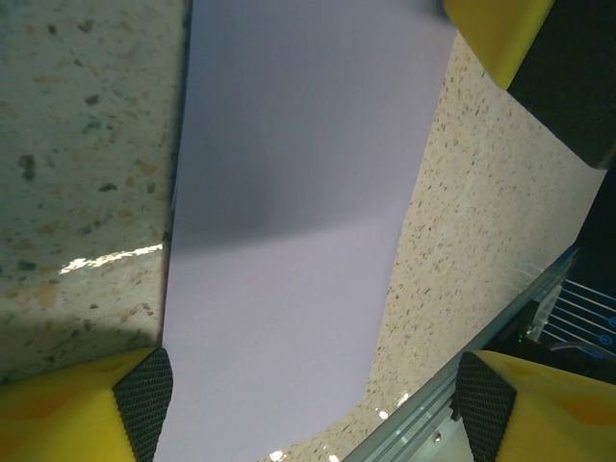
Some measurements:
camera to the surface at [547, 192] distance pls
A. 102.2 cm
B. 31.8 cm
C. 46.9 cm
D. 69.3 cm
B.
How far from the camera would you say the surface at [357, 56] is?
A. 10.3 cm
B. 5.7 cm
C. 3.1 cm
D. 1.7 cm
A.
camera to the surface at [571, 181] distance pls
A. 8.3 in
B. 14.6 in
B.
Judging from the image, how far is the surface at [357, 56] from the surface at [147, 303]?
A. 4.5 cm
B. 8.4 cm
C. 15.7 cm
B.
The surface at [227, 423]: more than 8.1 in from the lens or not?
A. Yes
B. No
B.
